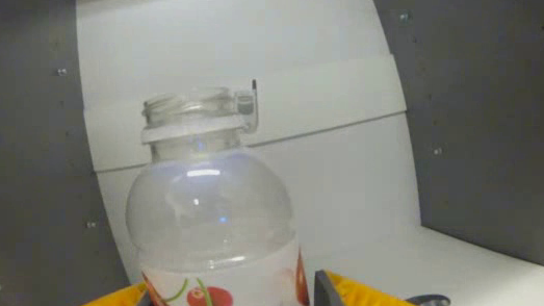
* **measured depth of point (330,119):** 38 centimetres.
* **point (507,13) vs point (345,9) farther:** Point (345,9).
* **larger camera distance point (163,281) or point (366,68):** Point (366,68).
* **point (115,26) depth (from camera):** 33 centimetres.
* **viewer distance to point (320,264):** 36 centimetres.
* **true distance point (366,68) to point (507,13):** 20 centimetres.
